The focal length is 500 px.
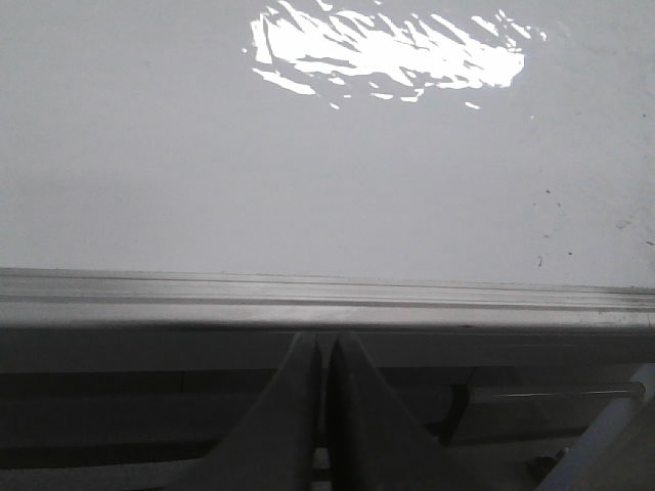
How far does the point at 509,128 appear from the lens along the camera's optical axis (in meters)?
0.228

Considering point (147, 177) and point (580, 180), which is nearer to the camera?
point (147, 177)

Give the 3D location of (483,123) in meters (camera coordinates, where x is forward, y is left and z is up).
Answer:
(0.225, -0.069, 0.045)

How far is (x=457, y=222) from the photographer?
21.6 centimetres

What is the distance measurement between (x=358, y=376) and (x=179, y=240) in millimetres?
115

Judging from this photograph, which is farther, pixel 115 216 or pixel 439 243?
pixel 439 243

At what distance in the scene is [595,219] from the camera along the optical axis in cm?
23.5

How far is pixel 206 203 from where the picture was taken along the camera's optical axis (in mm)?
190

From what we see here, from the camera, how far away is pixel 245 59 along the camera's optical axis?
0.200m

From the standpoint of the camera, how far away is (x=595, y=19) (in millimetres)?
246

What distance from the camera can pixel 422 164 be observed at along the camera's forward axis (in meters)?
0.215

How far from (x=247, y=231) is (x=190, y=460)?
0.125m

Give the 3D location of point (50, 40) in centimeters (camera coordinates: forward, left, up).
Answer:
(18.2, 9.9, 6.6)

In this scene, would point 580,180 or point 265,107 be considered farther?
point 580,180

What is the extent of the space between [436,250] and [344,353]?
0.399 ft

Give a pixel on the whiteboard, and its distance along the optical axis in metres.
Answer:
(308, 184), 0.201 metres

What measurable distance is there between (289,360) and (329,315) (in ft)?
0.302

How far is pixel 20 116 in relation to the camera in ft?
0.579
